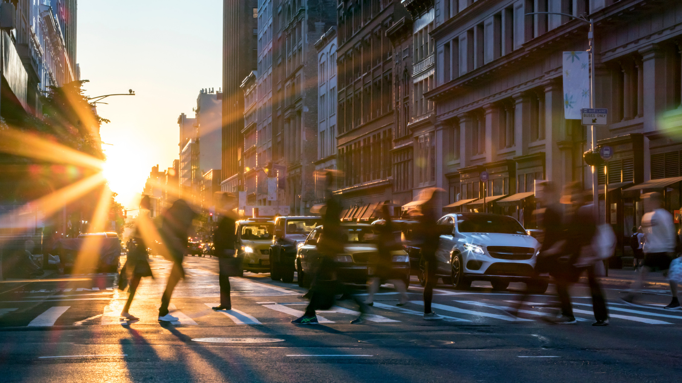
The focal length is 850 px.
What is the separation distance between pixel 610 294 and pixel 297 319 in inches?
395

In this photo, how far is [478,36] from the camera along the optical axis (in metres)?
48.2

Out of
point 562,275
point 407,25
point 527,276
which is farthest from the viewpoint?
point 407,25

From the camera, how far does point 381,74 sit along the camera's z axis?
66562 millimetres

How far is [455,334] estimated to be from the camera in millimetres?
10680

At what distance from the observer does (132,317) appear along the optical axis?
12547 millimetres

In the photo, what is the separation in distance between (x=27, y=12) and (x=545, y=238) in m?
53.2

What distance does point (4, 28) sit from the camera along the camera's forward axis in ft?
127

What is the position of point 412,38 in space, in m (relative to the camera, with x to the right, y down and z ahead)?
(5.05, -10.78, 59.78)

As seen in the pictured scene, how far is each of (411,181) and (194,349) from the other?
50.1 metres

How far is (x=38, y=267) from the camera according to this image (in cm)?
3139

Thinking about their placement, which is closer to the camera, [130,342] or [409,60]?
[130,342]

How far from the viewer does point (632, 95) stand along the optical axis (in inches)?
1334

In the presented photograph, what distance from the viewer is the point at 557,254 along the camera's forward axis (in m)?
11.7

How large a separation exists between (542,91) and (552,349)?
32.8 metres

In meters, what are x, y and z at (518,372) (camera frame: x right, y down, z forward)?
(1.62, 1.66, 7.75)

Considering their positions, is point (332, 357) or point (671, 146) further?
point (671, 146)

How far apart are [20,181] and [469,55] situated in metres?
26.9

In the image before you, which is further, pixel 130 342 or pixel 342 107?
pixel 342 107

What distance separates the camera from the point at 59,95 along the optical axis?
1960 inches

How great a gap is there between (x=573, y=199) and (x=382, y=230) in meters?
3.21

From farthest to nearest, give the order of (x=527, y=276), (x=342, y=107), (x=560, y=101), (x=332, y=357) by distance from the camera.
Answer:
(x=342, y=107) > (x=560, y=101) > (x=527, y=276) > (x=332, y=357)

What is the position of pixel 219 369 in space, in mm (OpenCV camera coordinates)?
(-1132, 1661, 7930)
